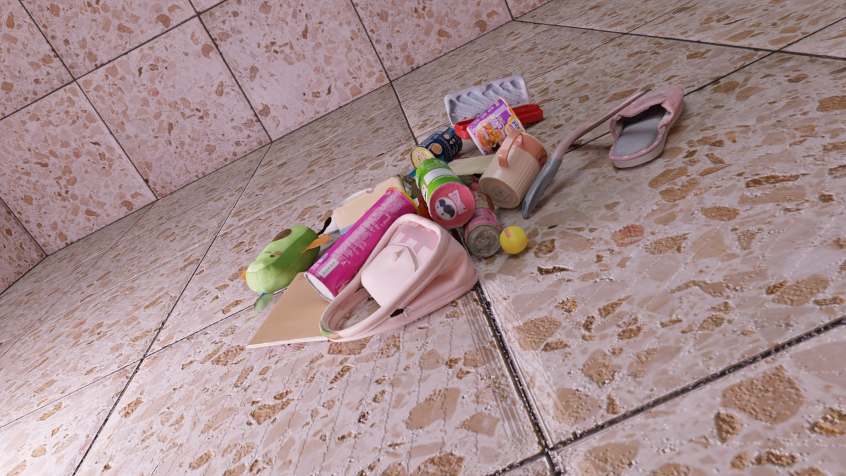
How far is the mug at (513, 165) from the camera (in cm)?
101.7
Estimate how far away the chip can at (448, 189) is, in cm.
100.8
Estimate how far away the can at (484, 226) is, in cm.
96.2
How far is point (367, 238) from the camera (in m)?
0.967
